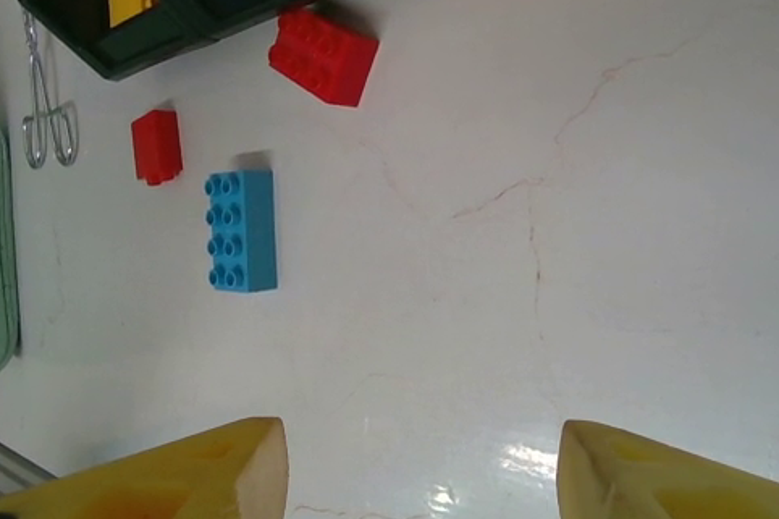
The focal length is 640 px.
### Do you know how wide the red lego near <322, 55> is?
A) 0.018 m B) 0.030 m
B

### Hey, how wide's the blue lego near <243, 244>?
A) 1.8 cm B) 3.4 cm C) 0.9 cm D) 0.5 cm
B

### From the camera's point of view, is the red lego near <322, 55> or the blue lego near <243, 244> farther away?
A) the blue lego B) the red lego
A

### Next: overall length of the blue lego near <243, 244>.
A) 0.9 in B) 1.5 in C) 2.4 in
C

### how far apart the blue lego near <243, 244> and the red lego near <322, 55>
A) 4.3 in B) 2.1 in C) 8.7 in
A

